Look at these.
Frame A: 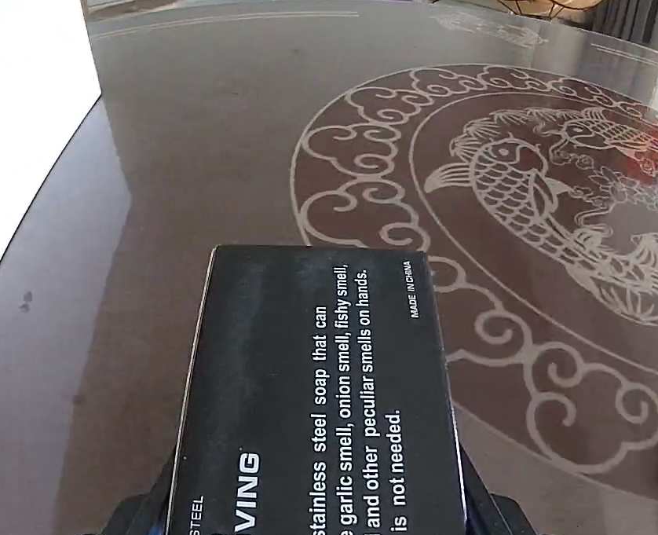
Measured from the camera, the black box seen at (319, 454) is nine centimetres away.
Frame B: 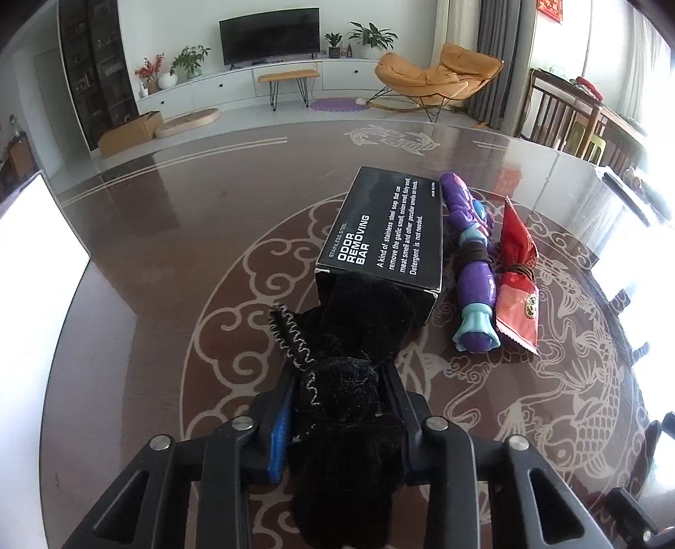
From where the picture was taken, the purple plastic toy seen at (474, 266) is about fourteen centimetres away.
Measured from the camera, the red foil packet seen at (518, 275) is fourteen centimetres away.
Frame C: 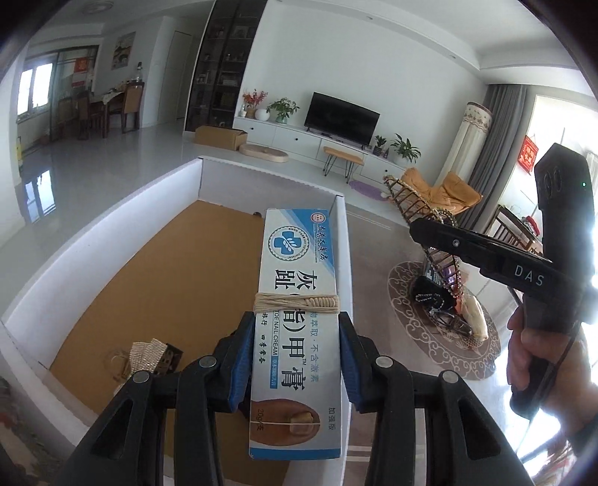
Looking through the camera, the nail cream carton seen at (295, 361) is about ten centimetres away.
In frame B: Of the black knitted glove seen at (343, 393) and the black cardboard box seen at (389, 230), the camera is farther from the black cardboard box.
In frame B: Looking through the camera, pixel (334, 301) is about twelve centimetres away.
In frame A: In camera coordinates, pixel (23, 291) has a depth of seventeen centimetres.
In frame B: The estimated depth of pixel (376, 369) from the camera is eleven centimetres.
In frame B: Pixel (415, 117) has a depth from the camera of one hundred seventy-eight centimetres.
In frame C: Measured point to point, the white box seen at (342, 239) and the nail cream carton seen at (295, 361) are twenty-two centimetres apart.
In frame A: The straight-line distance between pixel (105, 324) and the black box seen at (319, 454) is ten centimetres.
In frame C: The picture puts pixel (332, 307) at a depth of twelve centimetres.
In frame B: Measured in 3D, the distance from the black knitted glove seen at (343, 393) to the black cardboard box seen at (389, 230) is nine centimetres.
